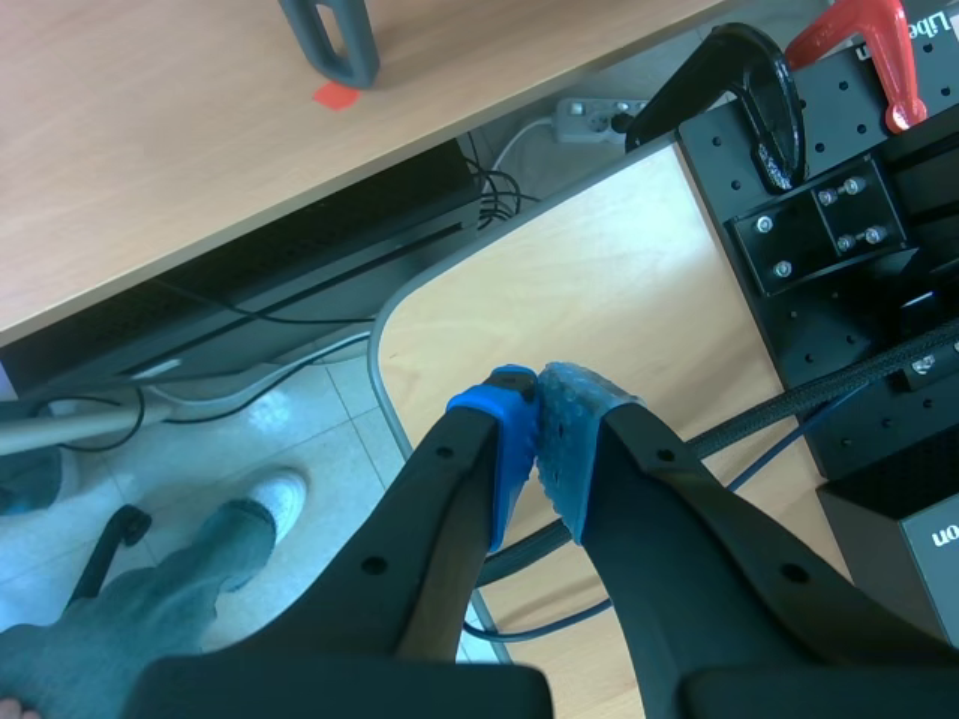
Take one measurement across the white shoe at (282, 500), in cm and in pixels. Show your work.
Physical size ≈ 9.9 cm
Edges: (267, 474), (295, 520)
Size in pixels = √((295 − 267)² + (520 − 474)²) = 54 px
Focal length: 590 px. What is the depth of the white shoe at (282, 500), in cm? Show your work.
Depth = focal length × physical size / size in pixels = 590 × 9.9 / 54 = 108.2 cm
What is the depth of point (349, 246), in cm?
54.4
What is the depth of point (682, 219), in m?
0.38
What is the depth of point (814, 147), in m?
0.37
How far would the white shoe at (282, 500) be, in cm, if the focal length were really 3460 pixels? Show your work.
Depth = focal length × physical size / size in pixels = 3460 × 9.9 / 54 = 634.3 cm
